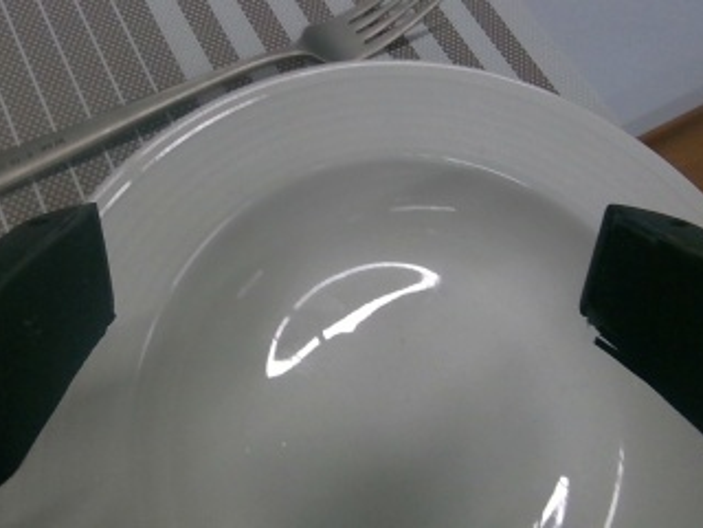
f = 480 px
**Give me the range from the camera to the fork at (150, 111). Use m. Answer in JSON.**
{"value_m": 0.165}

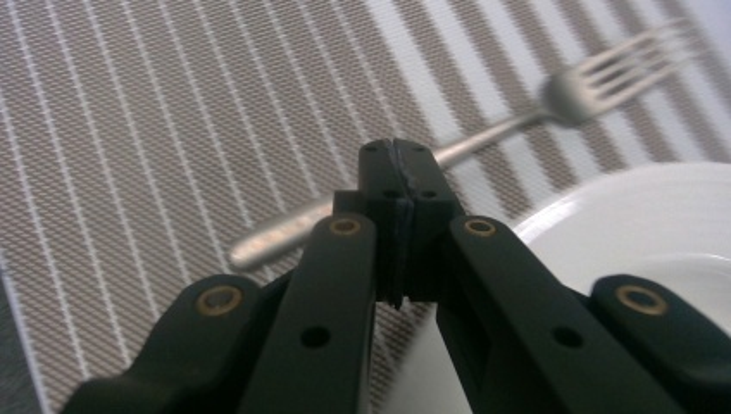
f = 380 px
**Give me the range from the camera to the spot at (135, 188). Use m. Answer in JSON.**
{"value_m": 0.125}

